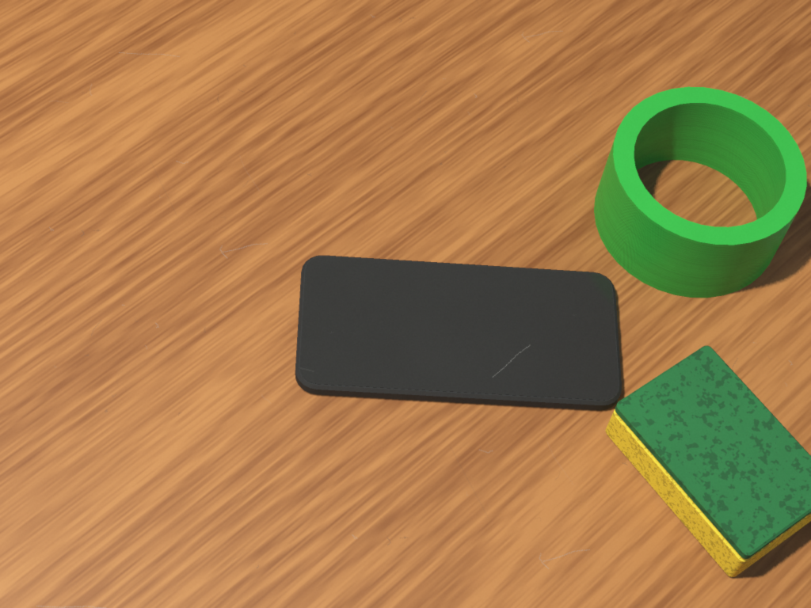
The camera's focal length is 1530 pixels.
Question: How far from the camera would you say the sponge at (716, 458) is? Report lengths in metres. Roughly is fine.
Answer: 0.69 m

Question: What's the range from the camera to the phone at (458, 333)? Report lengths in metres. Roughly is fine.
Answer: 0.73 m

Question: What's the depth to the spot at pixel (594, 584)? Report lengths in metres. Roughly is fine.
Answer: 0.68 m

